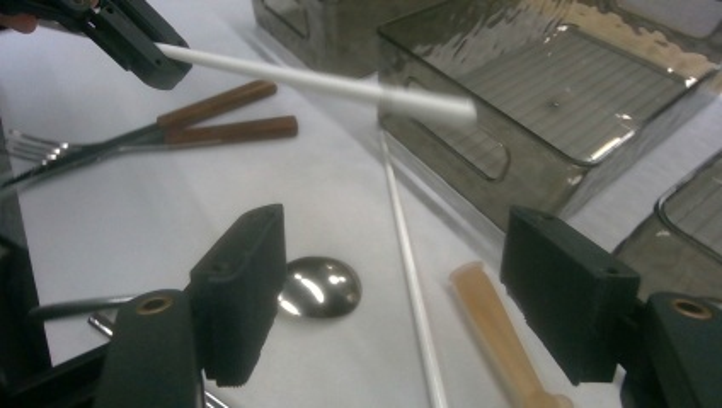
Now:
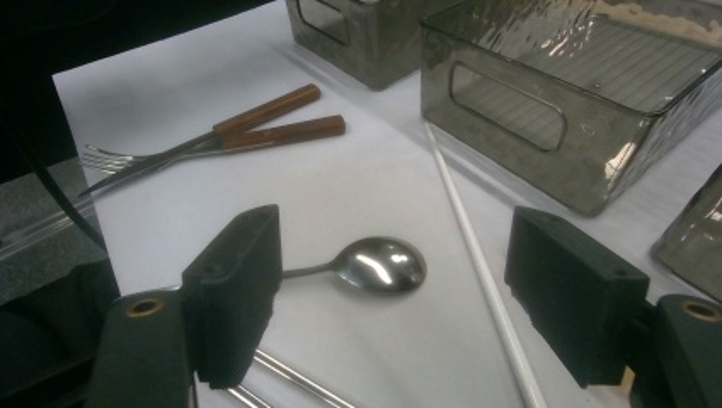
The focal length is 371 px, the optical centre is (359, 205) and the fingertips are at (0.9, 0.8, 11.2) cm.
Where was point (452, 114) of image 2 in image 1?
[406, 126]
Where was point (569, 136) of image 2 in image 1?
[512, 169]
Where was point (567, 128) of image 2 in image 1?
[510, 161]
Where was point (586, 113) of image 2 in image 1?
[527, 150]
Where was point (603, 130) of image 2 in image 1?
[543, 169]
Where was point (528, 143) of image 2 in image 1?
[475, 169]
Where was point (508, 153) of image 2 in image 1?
[456, 174]
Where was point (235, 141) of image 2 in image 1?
[180, 137]
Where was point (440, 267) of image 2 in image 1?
[375, 290]
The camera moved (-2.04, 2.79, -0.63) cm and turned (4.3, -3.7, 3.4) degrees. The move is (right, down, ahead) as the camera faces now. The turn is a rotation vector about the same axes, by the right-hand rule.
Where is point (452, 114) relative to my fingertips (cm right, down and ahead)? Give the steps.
Same point in image 1: (406, 126)
Lens distortion: small
Corrected for the turn = (406, 126) rotated by (-4.3, 3.7, -3.4) degrees = (426, 151)
Shift in y = 151 - 114 = 37 px
Pixels from centre = 151 - 205 = -54 px
Depth = (focal length * move down - pixels from centre * move ahead) / shift = (371 * 2.79 - (-54) * (-0.63)) / 37 = (1035.09 - 34.02) / 37 = 1001.07 / 37 = 27.1 cm
Right of the camera = (x - centre x) * depth / focal length = (452 - 359) * 27.1 / 371 = 6.8 cm
Down from the camera = (y - centre y) * depth / focal length = (114 - 205) * 27.1 / 371 = -6.6 cm
From the fingertips = (right, down, depth) - fingertips = (6.8, -6.6, 27.1) - (0.9, 0.8, 11.2) = (5.9, -7.4, 15.9) cm
Between the fingers? no
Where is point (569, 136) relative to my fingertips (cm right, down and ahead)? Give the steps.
Same point in image 1: (512, 169)
Lens distortion: small
Corrected for the turn = (512, 169) rotated by (-4.3, 3.7, -3.4) degrees = (538, 186)
Shift in y = 186 - 136 = 50 px
Pixels from centre = 186 - 205 = -19 px
Depth = (focal length * move down - pixels from centre * move ahead) / shift = (371 * 2.79 - (-19) * (-0.63)) / 50 = (1035.09 - 11.97) / 50 = 1023.12 / 50 = 20.5 cm
Right of the camera = (x - centre x) * depth / focal length = (569 - 359) * 20.5 / 371 = 11.6 cm
Down from the camera = (y - centre y) * depth / focal length = (136 - 205) * 20.5 / 371 = -3.8 cm
From the fingertips = (right, down, depth) - fingertips = (11.6, -3.8, 20.5) - (0.9, 0.8, 11.2) = (10.7, -4.6, 9.3) cm
Between the fingers? no
